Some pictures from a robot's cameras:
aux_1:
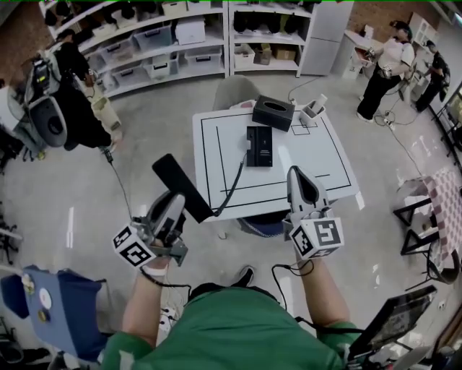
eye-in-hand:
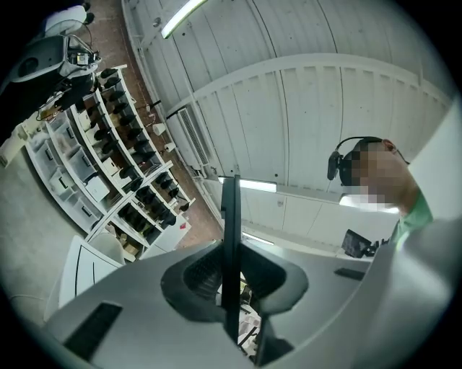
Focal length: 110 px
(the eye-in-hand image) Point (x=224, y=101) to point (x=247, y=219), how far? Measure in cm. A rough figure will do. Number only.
365
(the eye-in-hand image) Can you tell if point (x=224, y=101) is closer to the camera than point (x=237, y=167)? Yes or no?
yes
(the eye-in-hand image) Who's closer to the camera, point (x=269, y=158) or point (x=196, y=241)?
point (x=269, y=158)
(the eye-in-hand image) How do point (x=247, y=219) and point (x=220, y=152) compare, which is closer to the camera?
point (x=220, y=152)
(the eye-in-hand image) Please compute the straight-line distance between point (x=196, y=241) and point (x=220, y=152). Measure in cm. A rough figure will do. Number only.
332
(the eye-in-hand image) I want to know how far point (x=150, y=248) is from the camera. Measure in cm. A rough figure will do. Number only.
176
